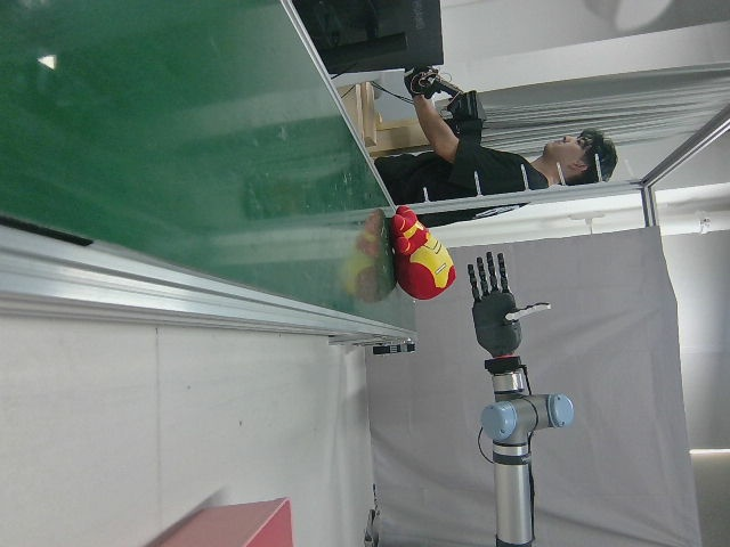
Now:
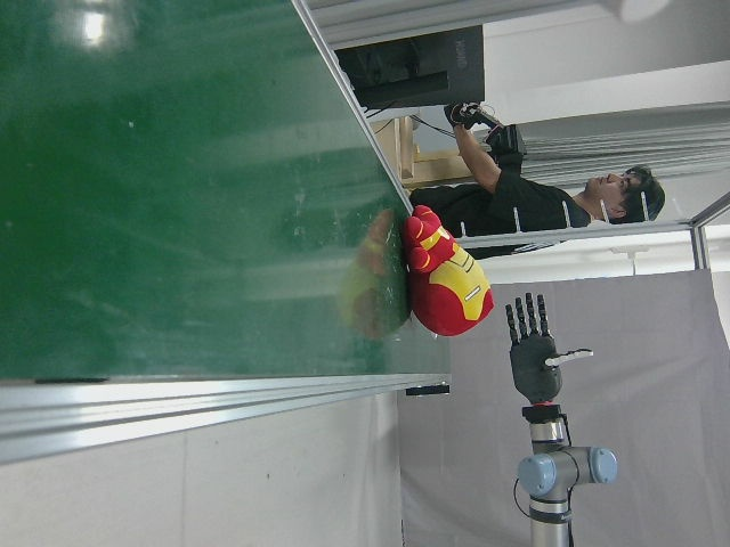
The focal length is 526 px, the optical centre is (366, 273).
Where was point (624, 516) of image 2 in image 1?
[581, 461]
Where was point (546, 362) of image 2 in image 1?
[507, 317]
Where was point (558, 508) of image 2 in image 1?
[519, 451]
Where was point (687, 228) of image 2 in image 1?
[638, 188]
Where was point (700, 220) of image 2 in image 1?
[650, 179]
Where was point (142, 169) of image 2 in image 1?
[112, 62]
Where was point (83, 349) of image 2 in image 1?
[69, 211]
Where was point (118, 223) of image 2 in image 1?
[93, 106]
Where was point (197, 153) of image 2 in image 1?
[162, 60]
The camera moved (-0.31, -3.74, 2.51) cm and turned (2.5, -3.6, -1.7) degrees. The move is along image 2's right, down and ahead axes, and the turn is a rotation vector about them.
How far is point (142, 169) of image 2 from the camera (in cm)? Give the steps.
In image 1: (112, 62)
Lens distortion: small
Without the rotation = (112, 62) rotated by (-2.5, 3.6, 1.7) degrees = (161, 87)
Shift in y = 87 - 169 = -82 px
Pixels from centre = 87 - 273 = -186 px
Depth = (focal length × move down - pixels from centre × move ahead) / shift = (526 × (-3.74) - (-186) × 2.51) / (-82) = (-1967.24 - (-466.86)) / (-82) = -1500.38 / (-82) = 18.3 cm
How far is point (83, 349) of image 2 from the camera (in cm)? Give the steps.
In image 1: (69, 211)
Lens distortion: small
Without the rotation = (69, 211) rotated by (-2.5, 3.6, 1.7) degrees = (114, 228)
Shift in y = 228 - 349 = -121 px
Pixels from centre = 228 - 273 = -45 px
Depth = (focal length × move down - pixels from centre × move ahead) / shift = (526 × (-3.74) - (-45) × 2.51) / (-121) = (-1967.24 - (-112.95)) / (-121) = -1854.29 / (-121) = 15.3 cm
